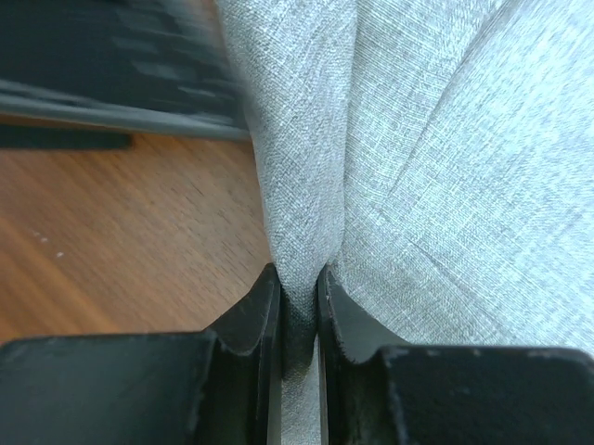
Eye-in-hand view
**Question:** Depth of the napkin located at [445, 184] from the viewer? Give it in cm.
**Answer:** Estimated at 15.2 cm.

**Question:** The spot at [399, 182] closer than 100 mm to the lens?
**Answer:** No.

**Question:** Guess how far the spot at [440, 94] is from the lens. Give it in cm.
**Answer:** Looks like 14.9 cm.

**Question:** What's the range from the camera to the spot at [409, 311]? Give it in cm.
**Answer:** 15.9 cm.

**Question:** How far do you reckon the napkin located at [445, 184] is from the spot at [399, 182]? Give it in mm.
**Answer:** Estimated: 19 mm.

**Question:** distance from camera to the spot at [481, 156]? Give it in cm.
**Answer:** I'd estimate 15.1 cm.

